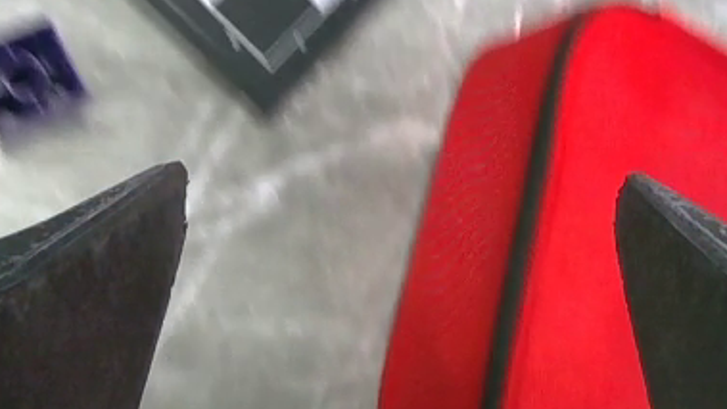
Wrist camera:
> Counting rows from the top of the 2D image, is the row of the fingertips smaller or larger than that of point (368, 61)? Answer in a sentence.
The row number is larger for the fingertips.
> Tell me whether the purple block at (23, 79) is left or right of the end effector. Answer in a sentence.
Aligning the TCP with the purple block at (23, 79) requires a shift to the left.
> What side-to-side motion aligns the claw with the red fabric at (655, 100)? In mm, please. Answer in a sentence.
The off-center distance of the red fabric at (655, 100) from the gripper centerline is 100 mm right.
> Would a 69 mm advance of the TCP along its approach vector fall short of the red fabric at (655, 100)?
Yes
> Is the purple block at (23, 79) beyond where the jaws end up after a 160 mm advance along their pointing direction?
No
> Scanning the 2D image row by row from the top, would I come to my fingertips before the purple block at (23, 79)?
No.
